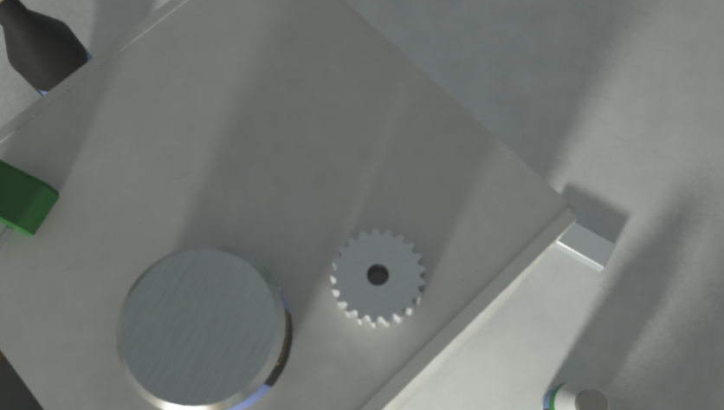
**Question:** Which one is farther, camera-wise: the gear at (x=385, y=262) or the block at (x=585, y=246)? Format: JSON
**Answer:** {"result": "block"}

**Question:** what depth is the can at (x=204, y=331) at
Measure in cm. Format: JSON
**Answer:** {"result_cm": 33.3}

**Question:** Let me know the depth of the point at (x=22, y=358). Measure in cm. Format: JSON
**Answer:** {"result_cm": 36.7}

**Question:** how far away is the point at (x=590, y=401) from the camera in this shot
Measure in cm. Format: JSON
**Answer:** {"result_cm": 68.3}

